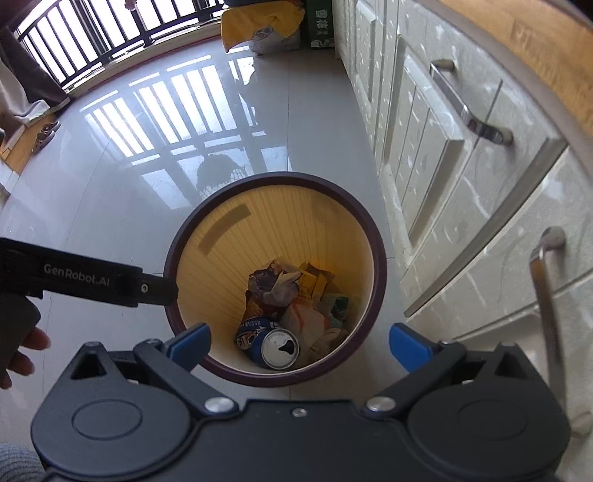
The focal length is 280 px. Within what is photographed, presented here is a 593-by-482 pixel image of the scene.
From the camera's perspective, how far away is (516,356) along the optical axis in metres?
0.069

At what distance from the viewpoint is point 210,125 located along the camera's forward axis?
0.825 m

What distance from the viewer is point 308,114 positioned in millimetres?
780

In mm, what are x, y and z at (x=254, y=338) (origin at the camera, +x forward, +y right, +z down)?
(354, -65, 108)

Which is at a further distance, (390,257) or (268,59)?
(268,59)

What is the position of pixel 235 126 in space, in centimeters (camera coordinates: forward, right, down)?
(80.0, -21.5, -41.9)

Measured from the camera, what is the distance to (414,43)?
0.726 ft

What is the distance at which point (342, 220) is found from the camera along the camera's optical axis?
1.111ft

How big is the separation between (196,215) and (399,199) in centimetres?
30.5

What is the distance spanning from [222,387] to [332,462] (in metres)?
0.520

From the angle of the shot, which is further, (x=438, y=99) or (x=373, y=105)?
(x=373, y=105)

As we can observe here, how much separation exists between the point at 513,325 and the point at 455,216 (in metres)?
0.119

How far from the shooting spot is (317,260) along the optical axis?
497 millimetres

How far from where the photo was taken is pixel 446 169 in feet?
0.751

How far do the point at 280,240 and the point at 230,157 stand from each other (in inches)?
16.42

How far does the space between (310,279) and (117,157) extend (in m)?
0.932

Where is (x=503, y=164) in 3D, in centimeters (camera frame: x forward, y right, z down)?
(13.8, 13.0, -6.0)

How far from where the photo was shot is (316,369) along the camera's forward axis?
0.235 metres

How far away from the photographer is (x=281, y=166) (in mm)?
696

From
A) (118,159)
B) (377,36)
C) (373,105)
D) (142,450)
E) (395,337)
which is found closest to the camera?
(142,450)

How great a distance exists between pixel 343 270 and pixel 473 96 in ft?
1.086

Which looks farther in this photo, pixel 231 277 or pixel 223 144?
pixel 223 144

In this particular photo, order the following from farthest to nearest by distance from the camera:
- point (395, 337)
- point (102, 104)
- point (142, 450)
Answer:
point (102, 104), point (395, 337), point (142, 450)
